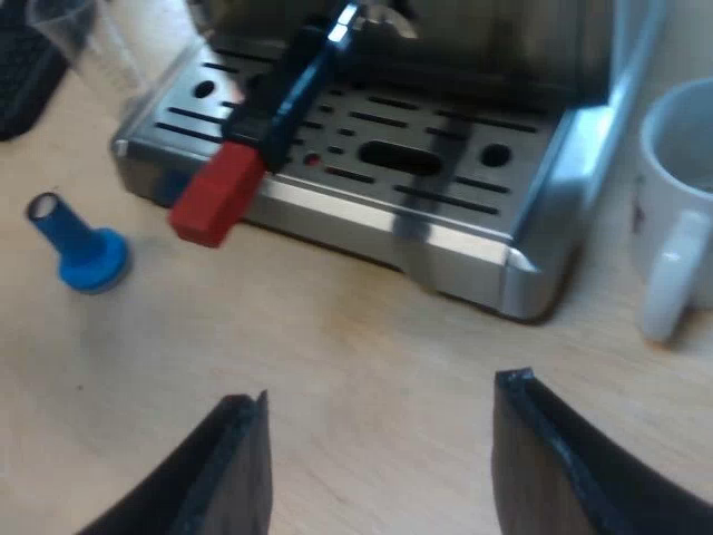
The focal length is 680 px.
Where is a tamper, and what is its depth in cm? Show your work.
Position in the image: (78, 245)
Opposite edges: (28, 219), (122, 277)
Size in pixels = √((122 − 28)² + (277 − 219)²) = 110 px
Actual size ≈ 7.3 cm
Distance = focal length × actual size ÷ size in pixels = 680 × 7.3 ÷ 110 = 45.1 cm
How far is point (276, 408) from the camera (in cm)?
41.0
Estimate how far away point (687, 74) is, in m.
0.485
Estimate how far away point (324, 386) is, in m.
0.412
